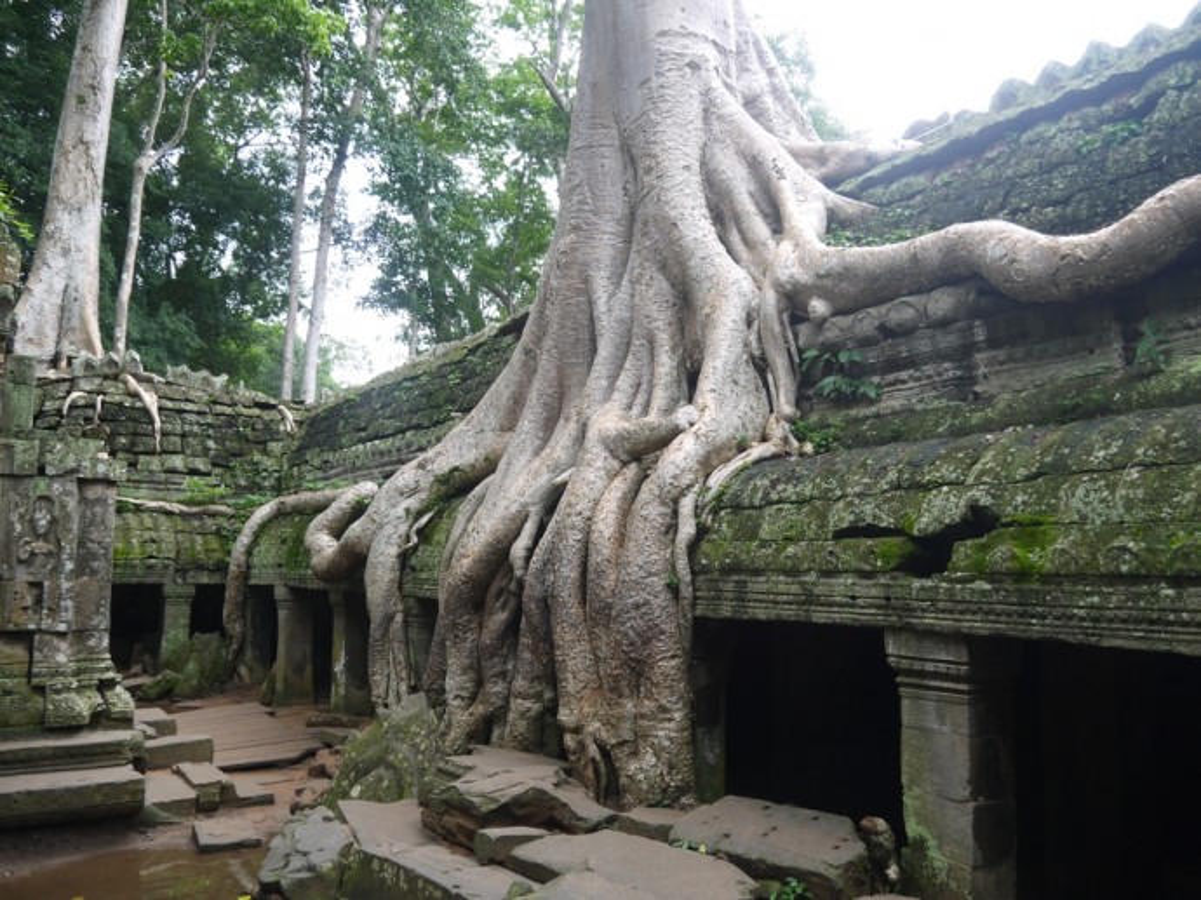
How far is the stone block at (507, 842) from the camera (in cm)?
380.9
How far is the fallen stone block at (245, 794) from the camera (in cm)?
617.6
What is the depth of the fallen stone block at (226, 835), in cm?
528.1
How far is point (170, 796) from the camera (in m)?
5.83
